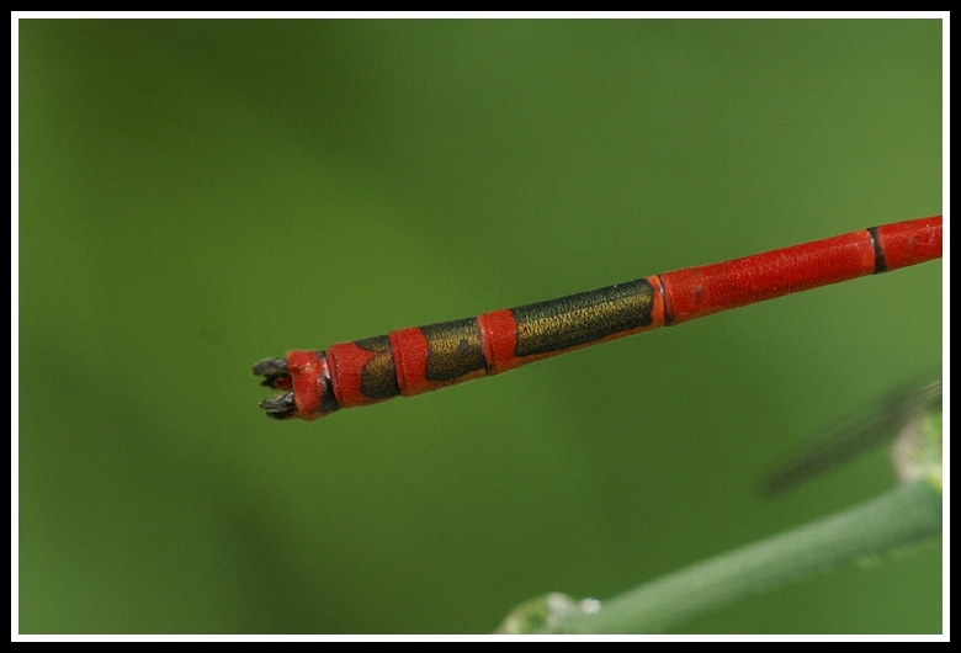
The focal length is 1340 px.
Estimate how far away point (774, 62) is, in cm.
4.2
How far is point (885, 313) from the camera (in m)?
0.04
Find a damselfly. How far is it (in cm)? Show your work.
Position in the image: (574, 319)
Edges: (264, 403), (939, 235)
Size in the image = √((939 − 264)² + (403 − 235)²) = 696 px
Actual size ≈ 1.7 cm
Distance from the camera = focal length × actual size ÷ size in the image = 1340 × 1.7 ÷ 696 = 3.3 cm
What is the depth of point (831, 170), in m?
0.04
